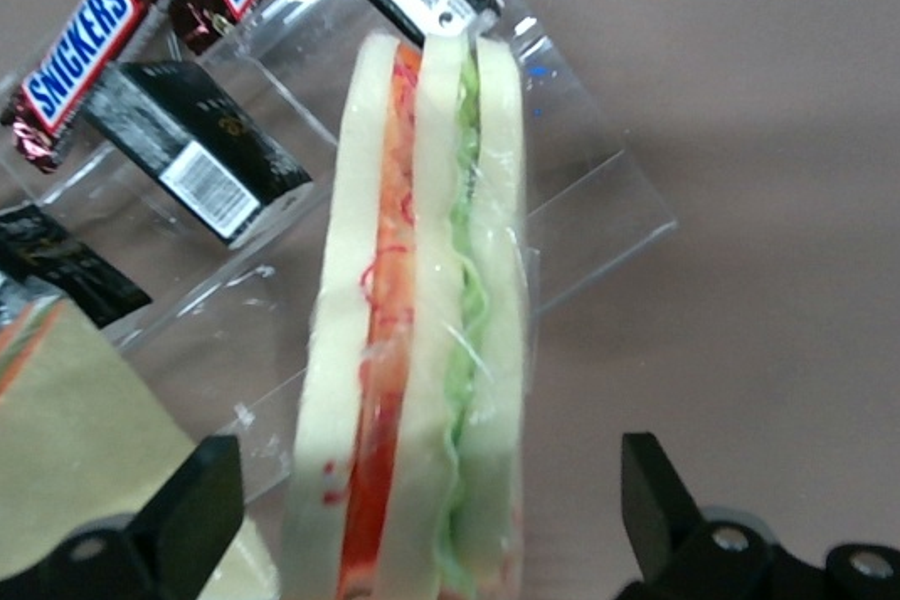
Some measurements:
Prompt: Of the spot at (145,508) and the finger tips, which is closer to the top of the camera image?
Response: the finger tips

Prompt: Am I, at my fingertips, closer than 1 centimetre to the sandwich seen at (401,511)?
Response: no

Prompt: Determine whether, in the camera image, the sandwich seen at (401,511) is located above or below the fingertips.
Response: below

